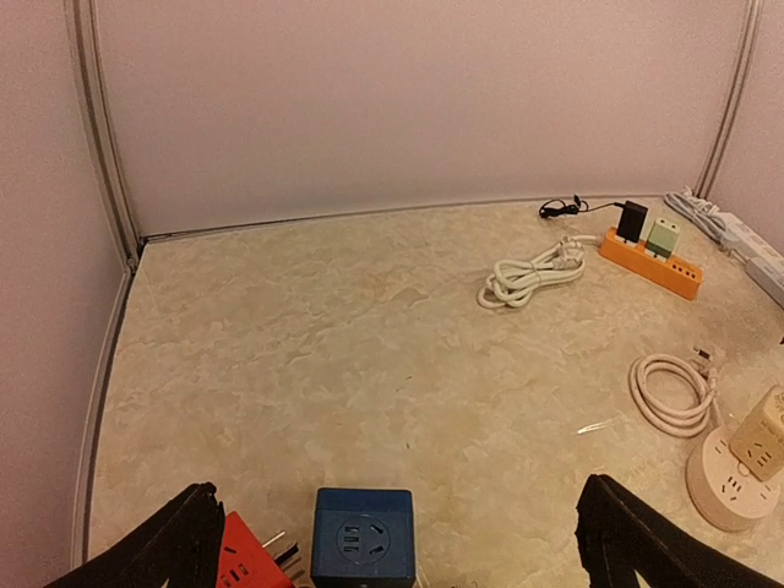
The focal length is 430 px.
side shift to align with the plug at column 757, row 440 (inches; positive means left): -12
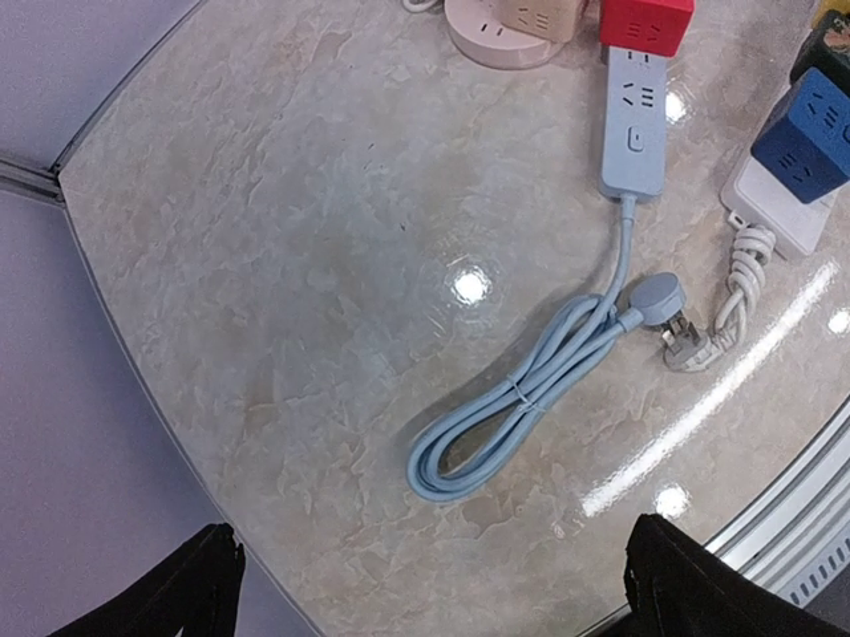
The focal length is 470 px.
side shift to align with the blue cube plug (inches; count left as positive): -9
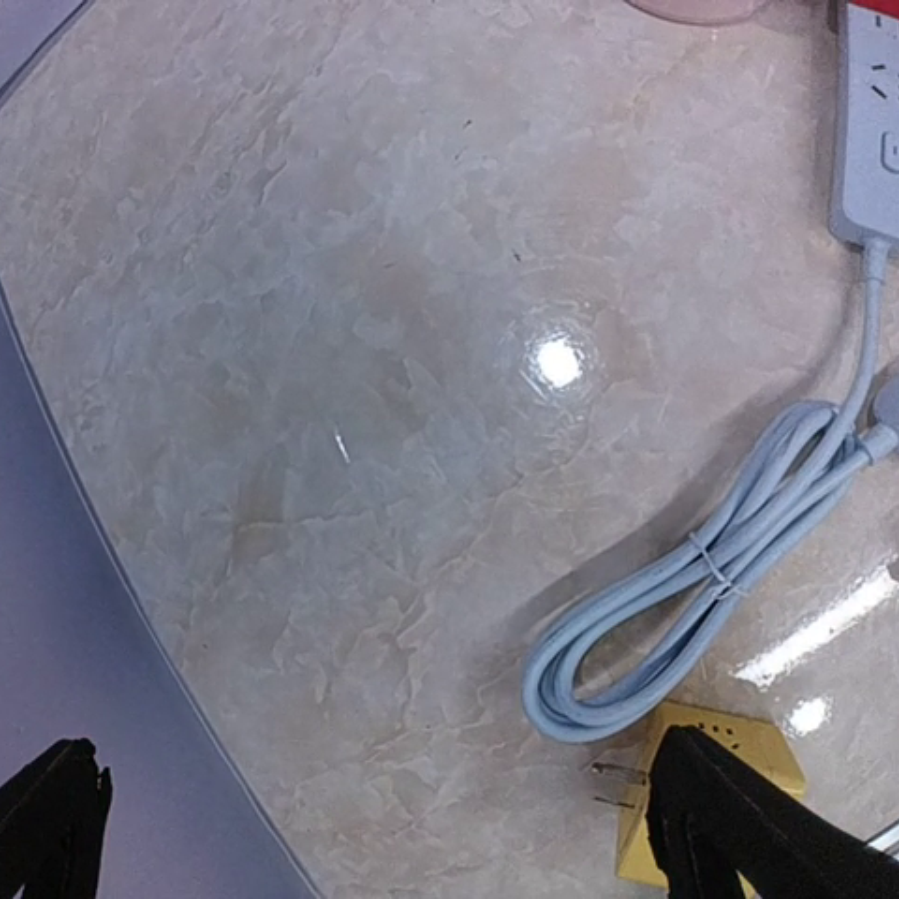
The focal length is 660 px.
side shift to align with the white power strip at column 883, row 201 (inches; use signs: + is left): -8
